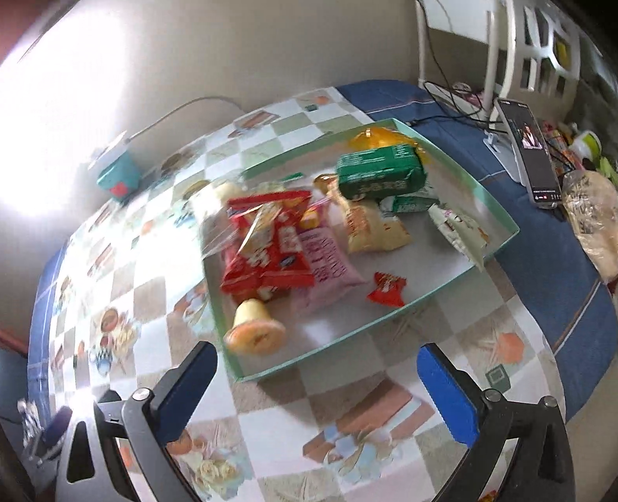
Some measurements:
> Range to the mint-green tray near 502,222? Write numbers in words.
Nineteen centimetres
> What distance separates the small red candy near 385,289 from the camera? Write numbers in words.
Eighteen centimetres
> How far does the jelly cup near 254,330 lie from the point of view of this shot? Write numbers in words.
Seventeen centimetres
